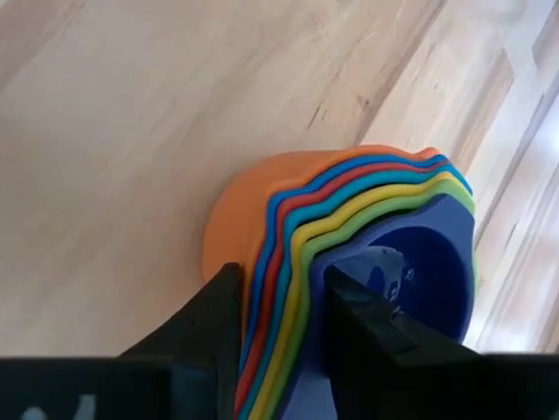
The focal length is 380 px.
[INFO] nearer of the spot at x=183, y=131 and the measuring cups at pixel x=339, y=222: The measuring cups at pixel x=339, y=222
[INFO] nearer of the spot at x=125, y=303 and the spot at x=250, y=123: The spot at x=125, y=303
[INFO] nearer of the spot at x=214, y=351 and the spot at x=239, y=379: The spot at x=214, y=351
